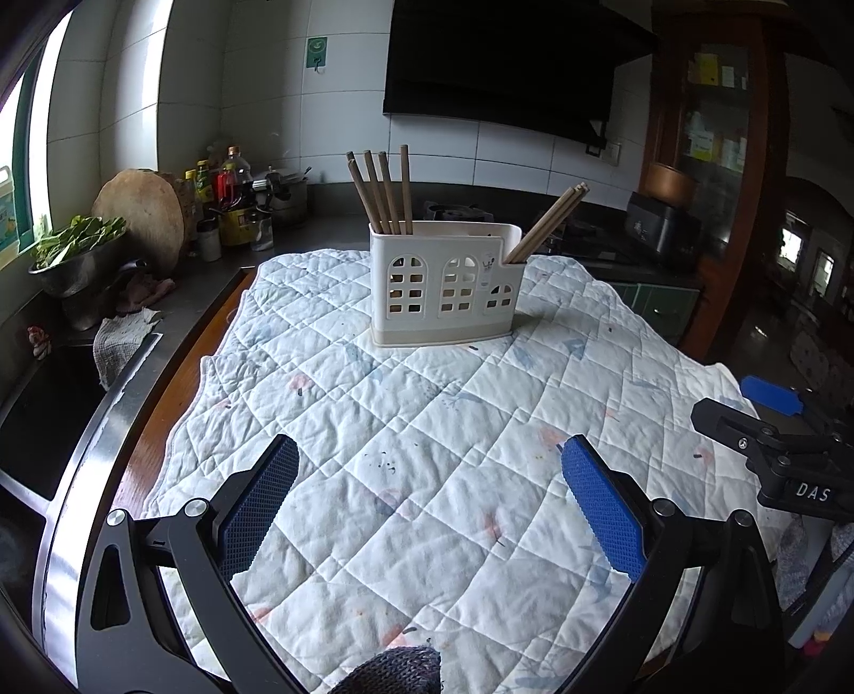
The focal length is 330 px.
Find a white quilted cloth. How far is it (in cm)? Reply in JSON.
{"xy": [431, 519], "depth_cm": 22.5}
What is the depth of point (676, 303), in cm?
96.1
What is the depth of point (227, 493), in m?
0.07
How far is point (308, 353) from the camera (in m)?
0.38
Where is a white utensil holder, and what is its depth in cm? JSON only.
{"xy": [443, 285], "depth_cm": 37.3}
